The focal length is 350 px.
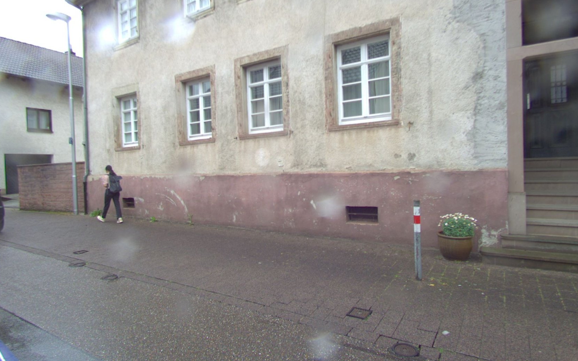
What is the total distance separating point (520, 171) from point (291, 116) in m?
3.78

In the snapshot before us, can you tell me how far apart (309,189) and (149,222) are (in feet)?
16.1

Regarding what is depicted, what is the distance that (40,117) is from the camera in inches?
761

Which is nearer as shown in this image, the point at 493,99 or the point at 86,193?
the point at 493,99

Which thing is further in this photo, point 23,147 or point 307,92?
point 23,147

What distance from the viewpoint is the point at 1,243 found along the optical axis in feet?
23.5

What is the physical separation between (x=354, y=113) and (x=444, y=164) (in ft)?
6.56

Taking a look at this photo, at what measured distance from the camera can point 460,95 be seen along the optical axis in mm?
5281

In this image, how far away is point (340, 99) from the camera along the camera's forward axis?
646cm

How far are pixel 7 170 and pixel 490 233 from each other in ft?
72.3

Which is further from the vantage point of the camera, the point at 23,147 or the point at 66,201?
the point at 23,147

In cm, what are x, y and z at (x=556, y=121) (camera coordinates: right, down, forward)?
(462, -99, 628)

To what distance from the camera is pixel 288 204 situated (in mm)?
6865

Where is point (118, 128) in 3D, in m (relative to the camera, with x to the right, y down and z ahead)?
(-5.09, -1.50, 10.04)

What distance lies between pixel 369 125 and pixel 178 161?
16.2ft

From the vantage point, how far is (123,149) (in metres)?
9.76

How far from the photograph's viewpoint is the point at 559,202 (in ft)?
17.6

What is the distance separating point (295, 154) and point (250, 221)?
1764 mm

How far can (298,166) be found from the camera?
267 inches

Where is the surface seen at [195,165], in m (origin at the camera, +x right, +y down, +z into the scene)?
(-2.25, -0.36, 8.23)

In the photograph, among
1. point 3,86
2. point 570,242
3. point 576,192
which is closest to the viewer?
point 570,242

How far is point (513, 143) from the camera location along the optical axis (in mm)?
5020

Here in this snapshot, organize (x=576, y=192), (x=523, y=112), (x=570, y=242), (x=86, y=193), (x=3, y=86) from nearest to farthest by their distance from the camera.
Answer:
(x=570, y=242) < (x=523, y=112) < (x=576, y=192) < (x=86, y=193) < (x=3, y=86)
